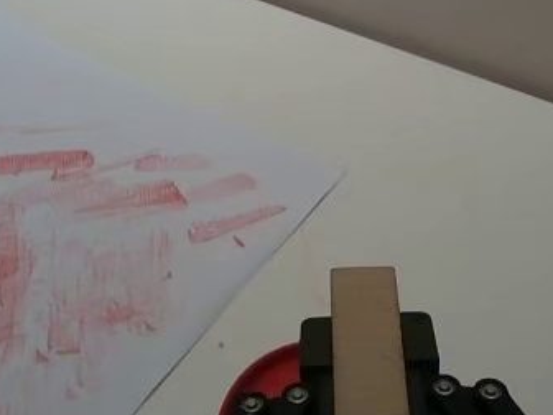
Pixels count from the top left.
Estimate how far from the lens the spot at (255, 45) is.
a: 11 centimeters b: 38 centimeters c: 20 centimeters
b: 38 centimeters
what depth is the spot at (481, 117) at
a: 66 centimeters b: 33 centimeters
b: 33 centimeters
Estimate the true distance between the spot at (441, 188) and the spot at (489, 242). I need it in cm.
4 centimeters.
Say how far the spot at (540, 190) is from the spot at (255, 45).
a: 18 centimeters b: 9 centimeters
a: 18 centimeters
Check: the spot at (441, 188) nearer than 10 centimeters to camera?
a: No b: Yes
a: No
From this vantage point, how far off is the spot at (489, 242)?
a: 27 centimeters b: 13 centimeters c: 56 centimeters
a: 27 centimeters
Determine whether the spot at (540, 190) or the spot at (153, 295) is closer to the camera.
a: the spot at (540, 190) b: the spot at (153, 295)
b: the spot at (153, 295)
